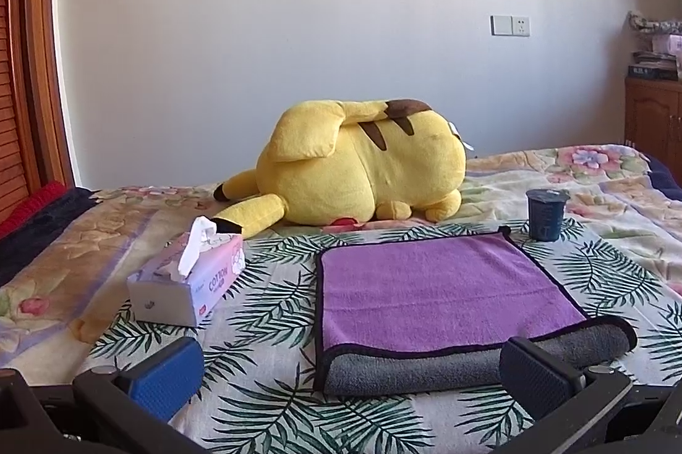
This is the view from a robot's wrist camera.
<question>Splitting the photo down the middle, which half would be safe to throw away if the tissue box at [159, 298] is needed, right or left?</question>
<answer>Right</answer>
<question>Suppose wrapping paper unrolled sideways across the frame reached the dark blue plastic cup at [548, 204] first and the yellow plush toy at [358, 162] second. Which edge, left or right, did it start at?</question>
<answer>Right</answer>
